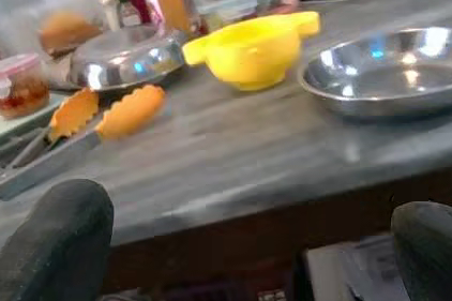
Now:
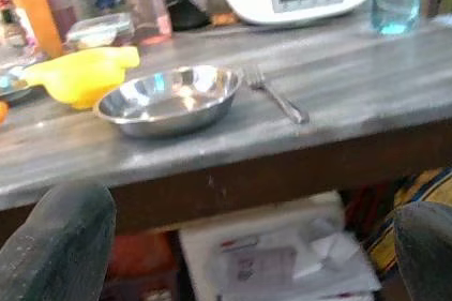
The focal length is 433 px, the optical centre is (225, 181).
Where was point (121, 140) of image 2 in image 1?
[343, 126]
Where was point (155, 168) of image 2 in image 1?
[424, 160]
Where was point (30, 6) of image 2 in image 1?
out of view
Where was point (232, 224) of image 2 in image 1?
hidden
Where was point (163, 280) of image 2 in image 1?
[279, 279]
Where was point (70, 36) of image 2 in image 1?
[199, 11]
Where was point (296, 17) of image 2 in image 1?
out of view
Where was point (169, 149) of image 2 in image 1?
[432, 134]
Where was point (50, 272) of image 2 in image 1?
on the gripper
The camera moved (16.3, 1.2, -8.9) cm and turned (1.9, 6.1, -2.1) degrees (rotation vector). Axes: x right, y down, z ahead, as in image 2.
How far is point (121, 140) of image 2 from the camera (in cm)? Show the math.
Same point in image 1: (343, 126)
Lens distortion: small
With the camera's turn undone = (343, 126) rotated by (-1.9, -6.1, 2.1) degrees = (296, 145)
Disparity in x = 296 - 121 = 175 px
Pixels from centre = 296 - 225 = 71 px
Depth = (focal length · move right - pixels from centre · move ahead) / disparity = (433 · 16.3 - 71 · (-8.9)) / 175 = (7057.9 - (-631.9)) / 175 = 7689.8 / 175 = 43.9 cm
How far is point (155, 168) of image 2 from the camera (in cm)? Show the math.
Same point in image 1: (424, 160)
Lens distortion: small
With the camera's turn undone = (424, 160) rotated by (-1.9, -6.1, 2.1) degrees = (371, 181)
Disparity in x = 371 - 155 = 216 px
Pixels from centre = 371 - 225 = 146 px
Depth = (focal length · move right - pixels from centre · move ahead) / disparity = (433 · 16.3 - 146 · (-8.9)) / 216 = (7057.9 - (-1299.4)) / 216 = 8357.3 / 216 = 38.7 cm
